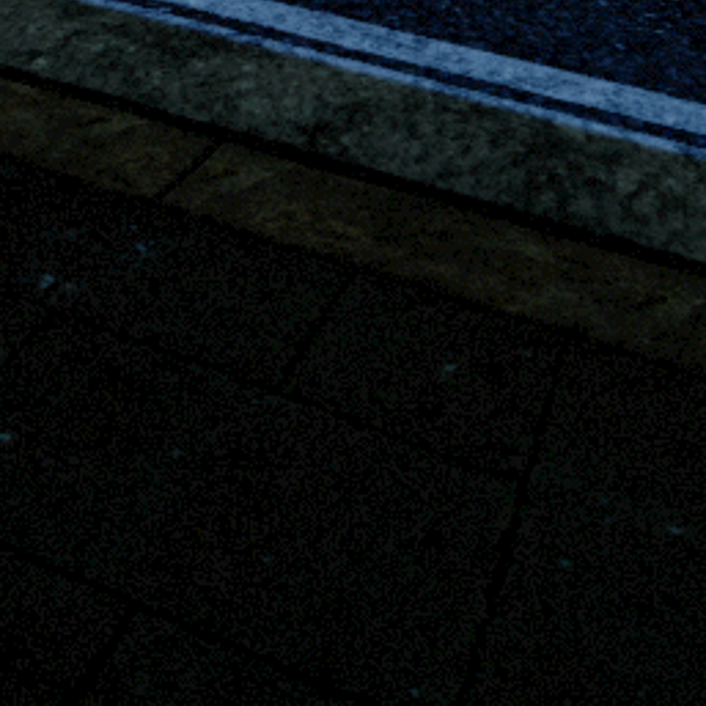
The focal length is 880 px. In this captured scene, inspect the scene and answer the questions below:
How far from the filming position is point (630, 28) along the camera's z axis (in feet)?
8.77

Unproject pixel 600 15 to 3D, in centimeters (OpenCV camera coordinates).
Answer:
(77, -108, 274)

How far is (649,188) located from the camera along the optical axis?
2000 millimetres

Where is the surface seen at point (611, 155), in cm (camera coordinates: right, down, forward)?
(61, -48, 209)

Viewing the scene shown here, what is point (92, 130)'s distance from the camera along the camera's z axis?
1.92 metres

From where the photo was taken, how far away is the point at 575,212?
6.39ft

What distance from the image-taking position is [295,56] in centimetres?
234

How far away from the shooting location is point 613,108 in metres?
2.27

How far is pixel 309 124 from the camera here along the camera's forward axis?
2112mm

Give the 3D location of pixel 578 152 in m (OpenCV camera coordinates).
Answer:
(0.53, -0.49, 2.08)

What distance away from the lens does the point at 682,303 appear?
1.66m

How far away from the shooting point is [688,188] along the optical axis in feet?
6.59
